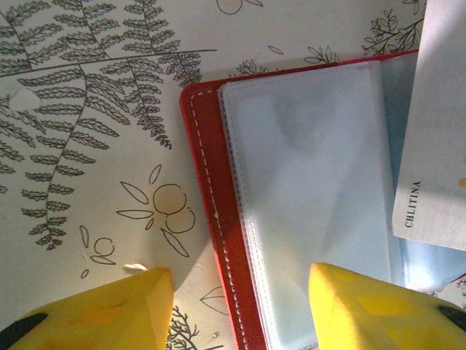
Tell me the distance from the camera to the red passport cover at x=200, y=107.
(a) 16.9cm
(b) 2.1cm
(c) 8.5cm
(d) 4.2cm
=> c
